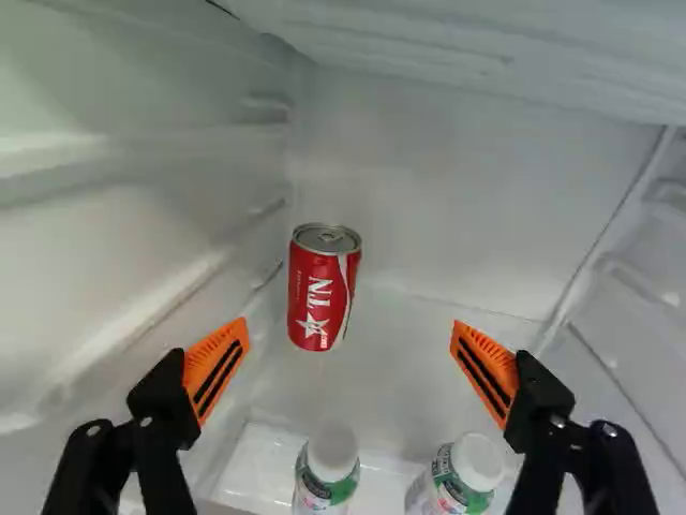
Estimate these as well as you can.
Is it point x=501, y=197 or point x=344, y=407 that's closer to the camera?
1) point x=344, y=407
2) point x=501, y=197
2)

Is it point x=438, y=250 or point x=489, y=396 that's closer to the camera?
1) point x=438, y=250
2) point x=489, y=396
2)

Where along the depth axis is point x=567, y=232, counting from the camera?
1) 54.4cm
2) 28.7cm
3) 15.2cm
2)

What's the distance between point x=489, y=396 and point x=501, y=197?
1) 11.4cm
2) 22.8cm
2)

Need depth of point x=324, y=111 from the camera.
1) 57.1cm
2) 27.2cm
2)

What distance separates point x=258, y=287 from the camera?
1) 6.6cm
2) 28.4cm
3) 3.2cm
4) 13.7cm
2)

How long would a straight line from point x=324, y=111 to point x=344, y=407 be?
1) 39.2cm
2) 26.6cm
3) 57.7cm
4) 85.0cm
1)

